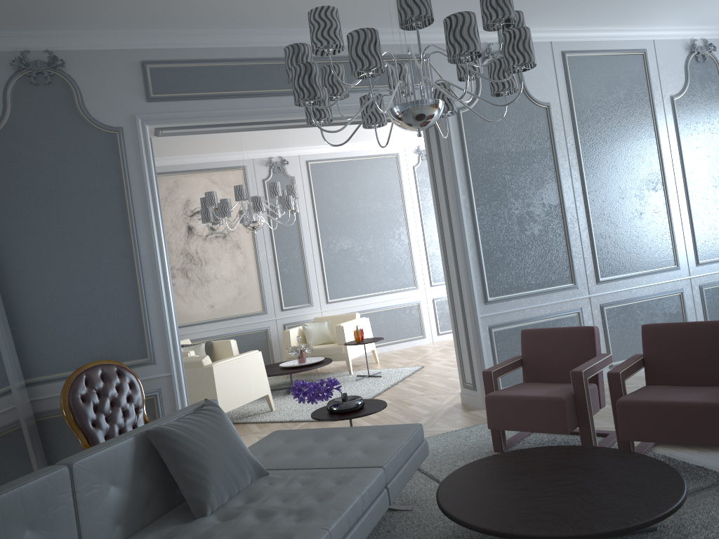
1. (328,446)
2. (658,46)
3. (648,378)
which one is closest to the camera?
(328,446)

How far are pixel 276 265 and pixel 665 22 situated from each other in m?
4.83

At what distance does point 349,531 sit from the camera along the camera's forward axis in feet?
6.63

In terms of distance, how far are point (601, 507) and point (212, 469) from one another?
1.33 m

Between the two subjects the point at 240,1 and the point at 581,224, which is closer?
the point at 240,1

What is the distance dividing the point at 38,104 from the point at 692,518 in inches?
152

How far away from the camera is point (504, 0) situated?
2.17 metres

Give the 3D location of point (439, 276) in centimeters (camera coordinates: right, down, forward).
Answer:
(109, 24, 843)

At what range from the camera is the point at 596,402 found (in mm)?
3343

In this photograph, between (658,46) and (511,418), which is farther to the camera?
(658,46)

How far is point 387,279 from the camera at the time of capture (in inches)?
322

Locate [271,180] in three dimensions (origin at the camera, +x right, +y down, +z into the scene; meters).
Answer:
(-1.10, -0.97, 7.76)

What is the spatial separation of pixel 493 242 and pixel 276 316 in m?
3.79

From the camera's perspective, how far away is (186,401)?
3.81 meters

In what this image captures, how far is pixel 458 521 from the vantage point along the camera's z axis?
83.1 inches

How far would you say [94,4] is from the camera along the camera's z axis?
3.36 m

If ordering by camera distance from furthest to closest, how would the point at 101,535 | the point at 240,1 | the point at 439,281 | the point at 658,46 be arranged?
the point at 439,281, the point at 658,46, the point at 240,1, the point at 101,535

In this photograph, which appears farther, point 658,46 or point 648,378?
point 658,46

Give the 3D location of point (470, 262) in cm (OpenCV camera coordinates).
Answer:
(80, 3, 448)

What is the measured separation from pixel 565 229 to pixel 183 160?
4.62m

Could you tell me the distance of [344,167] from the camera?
808 centimetres

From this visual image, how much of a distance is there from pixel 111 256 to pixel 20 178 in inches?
26.0

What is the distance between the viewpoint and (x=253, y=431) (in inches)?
189
